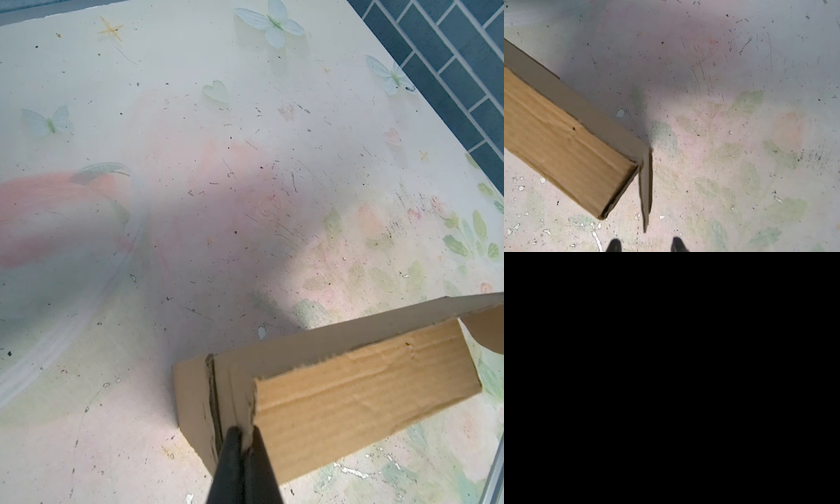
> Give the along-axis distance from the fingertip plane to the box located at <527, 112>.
Something like 2.5 in.
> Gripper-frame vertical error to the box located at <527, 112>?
1.2 in up relative to the gripper axis.
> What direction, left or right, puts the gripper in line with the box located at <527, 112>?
I'm going with left.
